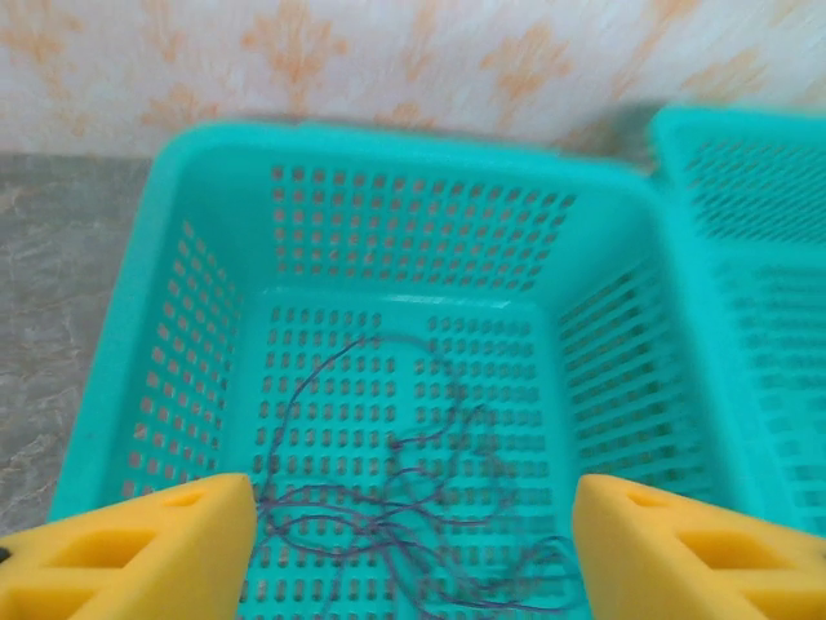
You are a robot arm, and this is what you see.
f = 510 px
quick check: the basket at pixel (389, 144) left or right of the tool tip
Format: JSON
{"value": "left"}
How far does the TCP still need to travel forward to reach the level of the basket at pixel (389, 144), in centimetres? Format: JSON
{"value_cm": 20}
